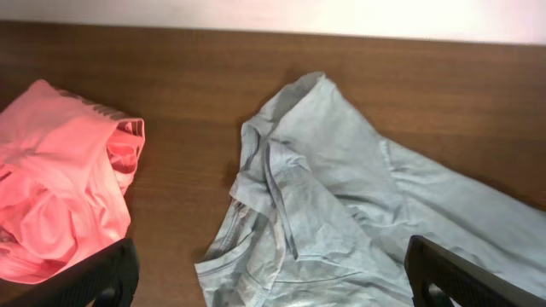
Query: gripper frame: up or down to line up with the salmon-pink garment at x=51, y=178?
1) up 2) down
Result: 2)
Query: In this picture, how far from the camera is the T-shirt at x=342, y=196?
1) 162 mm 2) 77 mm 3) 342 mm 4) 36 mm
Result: 3)
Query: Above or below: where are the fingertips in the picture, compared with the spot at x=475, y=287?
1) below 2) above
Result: 2)
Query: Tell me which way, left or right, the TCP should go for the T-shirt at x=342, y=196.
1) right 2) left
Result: 1)
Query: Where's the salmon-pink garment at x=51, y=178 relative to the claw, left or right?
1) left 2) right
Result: 1)
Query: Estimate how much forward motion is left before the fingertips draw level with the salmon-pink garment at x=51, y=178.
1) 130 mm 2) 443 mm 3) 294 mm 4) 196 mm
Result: 4)
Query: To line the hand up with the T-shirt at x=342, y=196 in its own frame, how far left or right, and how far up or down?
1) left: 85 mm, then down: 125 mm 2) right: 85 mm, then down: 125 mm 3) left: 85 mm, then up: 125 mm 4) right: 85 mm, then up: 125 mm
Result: 2)
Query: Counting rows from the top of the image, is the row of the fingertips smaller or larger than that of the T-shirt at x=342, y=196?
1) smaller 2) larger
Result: 2)
